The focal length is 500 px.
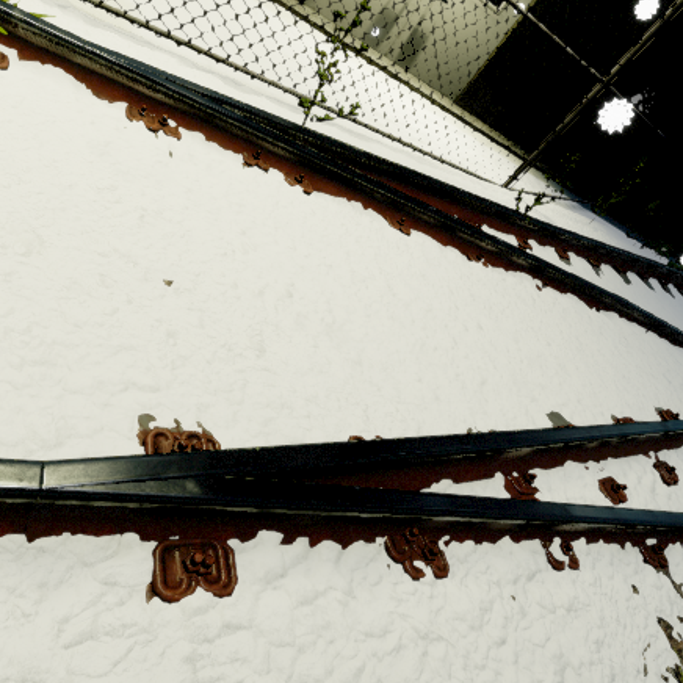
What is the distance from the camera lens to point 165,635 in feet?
3.49

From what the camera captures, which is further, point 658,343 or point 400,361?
point 658,343

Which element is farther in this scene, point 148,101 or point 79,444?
point 148,101

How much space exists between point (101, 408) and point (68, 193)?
0.91 m

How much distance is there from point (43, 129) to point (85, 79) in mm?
487

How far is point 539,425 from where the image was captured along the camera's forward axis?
2654 mm

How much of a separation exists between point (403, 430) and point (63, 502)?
1.29 metres

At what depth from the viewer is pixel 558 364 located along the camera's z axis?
3382 millimetres

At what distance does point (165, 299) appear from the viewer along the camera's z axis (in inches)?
67.9

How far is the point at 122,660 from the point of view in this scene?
100cm

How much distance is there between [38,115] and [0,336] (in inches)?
45.4

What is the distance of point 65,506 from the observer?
1.04 metres

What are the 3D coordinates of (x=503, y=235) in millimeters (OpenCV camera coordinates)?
(1383, -918, 4457)

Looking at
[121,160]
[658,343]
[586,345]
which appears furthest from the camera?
[658,343]

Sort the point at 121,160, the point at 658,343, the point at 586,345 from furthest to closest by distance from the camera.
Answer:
the point at 658,343 → the point at 586,345 → the point at 121,160

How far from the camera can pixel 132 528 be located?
3.75ft

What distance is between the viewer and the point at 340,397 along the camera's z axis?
1920 millimetres

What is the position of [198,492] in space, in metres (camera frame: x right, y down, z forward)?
(-0.33, 0.35, 1.14)

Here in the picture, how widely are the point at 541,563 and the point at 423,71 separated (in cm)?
800

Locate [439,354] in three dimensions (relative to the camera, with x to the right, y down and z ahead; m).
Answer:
(0.48, 0.07, 2.58)

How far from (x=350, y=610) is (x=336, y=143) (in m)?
2.62

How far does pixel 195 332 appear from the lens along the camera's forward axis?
5.58ft

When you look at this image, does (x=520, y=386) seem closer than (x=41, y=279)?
No
